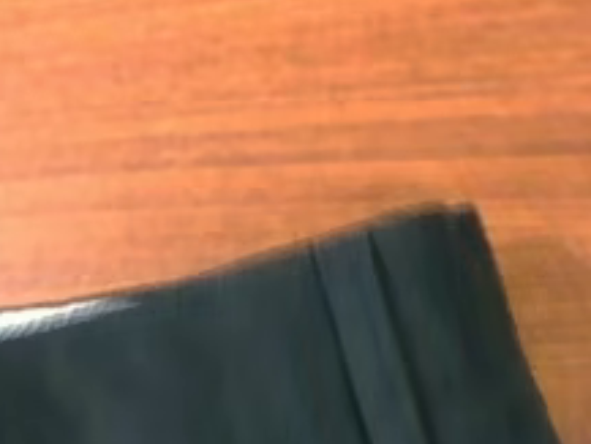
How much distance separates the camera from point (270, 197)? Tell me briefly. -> 25.9 cm or so.
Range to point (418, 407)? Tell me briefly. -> 21.7 cm from the camera.
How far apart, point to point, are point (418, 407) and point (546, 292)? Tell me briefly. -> approx 4.5 cm
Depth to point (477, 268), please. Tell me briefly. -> I'd estimate 22.9 cm.
